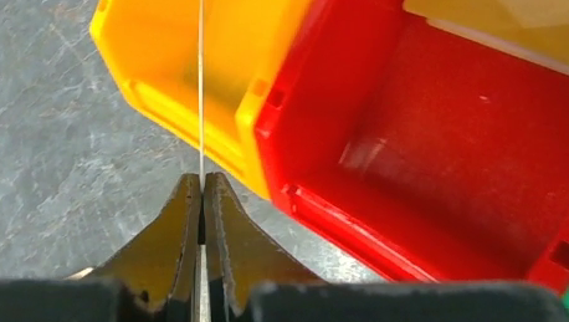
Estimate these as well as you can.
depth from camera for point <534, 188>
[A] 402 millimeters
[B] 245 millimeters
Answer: B
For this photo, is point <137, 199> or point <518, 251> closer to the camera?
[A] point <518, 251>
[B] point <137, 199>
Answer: A
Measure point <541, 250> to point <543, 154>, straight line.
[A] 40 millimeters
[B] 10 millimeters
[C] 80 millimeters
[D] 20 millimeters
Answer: A
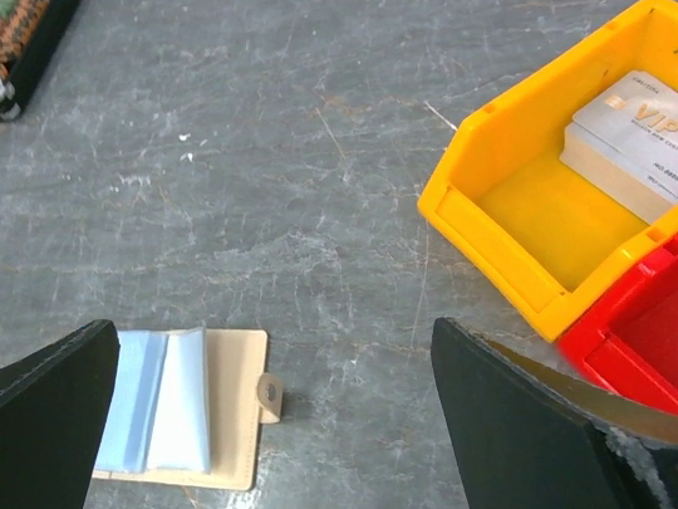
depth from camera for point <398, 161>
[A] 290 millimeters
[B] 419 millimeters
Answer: B
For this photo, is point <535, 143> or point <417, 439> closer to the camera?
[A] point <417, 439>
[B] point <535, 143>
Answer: A
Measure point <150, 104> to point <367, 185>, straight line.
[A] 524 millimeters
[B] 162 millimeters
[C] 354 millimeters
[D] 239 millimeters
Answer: D
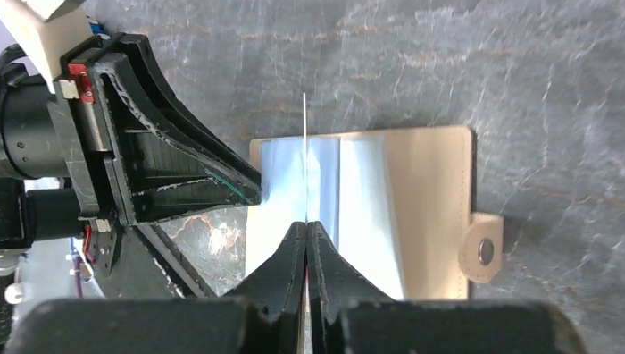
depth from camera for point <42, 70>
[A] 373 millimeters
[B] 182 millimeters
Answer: B
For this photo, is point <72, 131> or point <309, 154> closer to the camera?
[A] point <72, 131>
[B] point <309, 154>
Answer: A
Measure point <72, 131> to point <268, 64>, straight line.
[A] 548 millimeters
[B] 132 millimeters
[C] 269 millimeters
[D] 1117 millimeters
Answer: B
